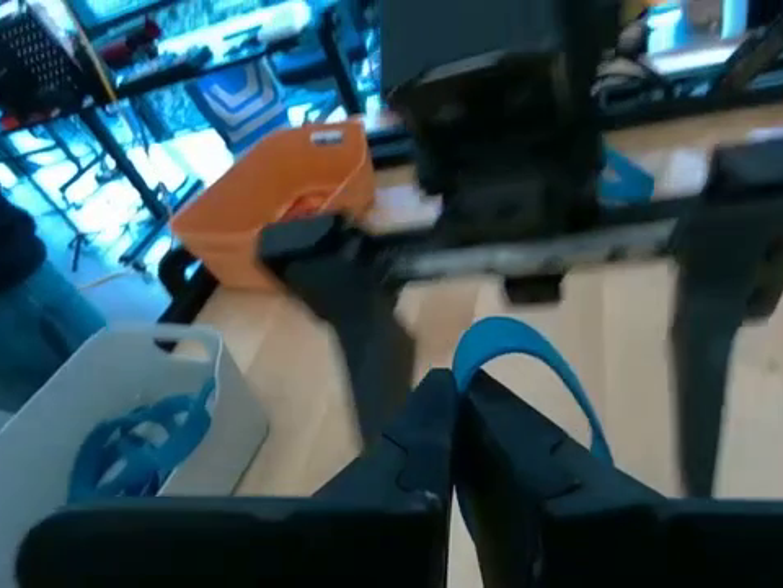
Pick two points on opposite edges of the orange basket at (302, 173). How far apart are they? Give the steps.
True span ≈ 21.2 cm
Edges: (206, 264), (364, 136)
Span in the image = √((364 - 206)² + (264 - 136)²) = 203 px
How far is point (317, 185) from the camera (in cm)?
62.6
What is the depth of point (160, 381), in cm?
40.9
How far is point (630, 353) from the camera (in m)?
0.33
